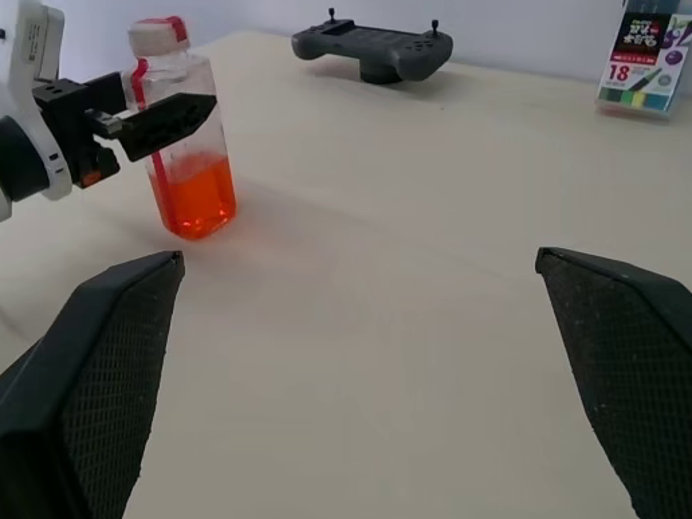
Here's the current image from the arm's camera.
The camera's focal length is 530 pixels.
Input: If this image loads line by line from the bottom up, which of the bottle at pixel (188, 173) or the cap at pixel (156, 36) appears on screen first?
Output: The bottle.
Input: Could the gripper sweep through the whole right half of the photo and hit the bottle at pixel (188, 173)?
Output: No.
